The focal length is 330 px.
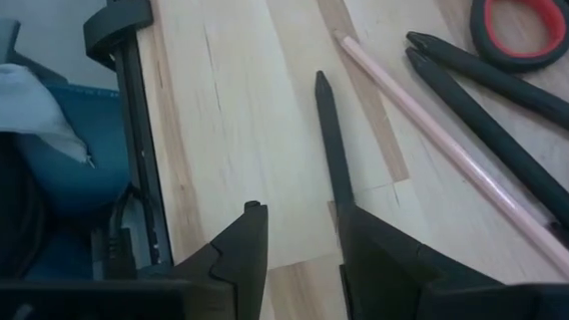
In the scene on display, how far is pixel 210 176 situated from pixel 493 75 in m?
0.157

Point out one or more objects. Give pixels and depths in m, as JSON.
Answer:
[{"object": "black frame rail", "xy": [137, 126], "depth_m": 0.217}]

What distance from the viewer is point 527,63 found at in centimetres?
15.2

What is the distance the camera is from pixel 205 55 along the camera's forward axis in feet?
0.696

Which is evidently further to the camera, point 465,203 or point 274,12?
point 274,12

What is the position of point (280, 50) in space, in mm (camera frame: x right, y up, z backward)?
(-2, 67, -198)

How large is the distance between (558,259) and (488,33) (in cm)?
10.6

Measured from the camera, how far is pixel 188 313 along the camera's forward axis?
1.39 inches

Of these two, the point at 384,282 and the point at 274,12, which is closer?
the point at 384,282

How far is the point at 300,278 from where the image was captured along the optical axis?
0.171 meters

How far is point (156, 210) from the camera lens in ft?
0.659

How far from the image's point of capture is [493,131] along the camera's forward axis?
0.499 ft

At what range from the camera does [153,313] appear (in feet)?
0.115

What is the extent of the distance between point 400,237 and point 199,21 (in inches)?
7.85

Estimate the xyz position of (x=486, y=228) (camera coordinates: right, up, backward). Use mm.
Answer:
(93, -31, -152)

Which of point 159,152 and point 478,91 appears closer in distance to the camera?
point 478,91

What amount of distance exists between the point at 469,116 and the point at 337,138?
63 millimetres

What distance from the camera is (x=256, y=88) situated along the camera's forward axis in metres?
0.198
